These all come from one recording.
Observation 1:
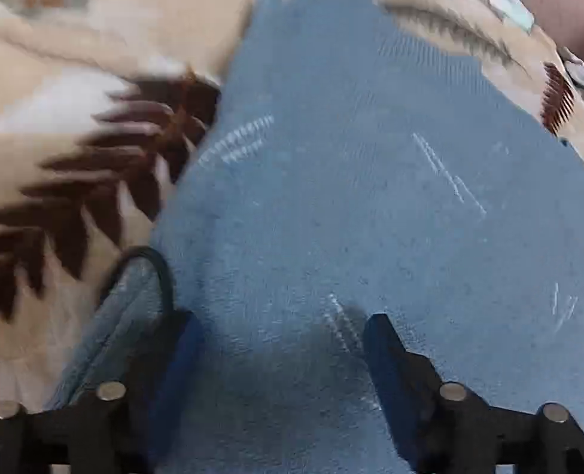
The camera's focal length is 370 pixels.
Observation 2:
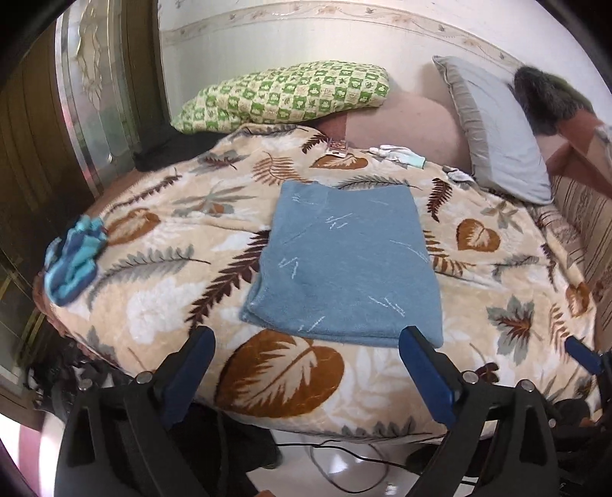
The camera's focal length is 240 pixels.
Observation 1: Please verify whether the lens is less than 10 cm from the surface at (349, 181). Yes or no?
no
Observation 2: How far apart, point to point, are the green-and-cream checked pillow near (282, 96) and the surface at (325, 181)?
31.0 cm
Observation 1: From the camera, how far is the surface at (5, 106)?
12.7 cm
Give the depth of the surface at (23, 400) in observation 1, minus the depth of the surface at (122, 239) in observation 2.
-25.3 cm
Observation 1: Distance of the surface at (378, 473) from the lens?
11.1 cm
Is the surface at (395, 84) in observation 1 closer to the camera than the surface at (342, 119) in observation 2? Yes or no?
yes
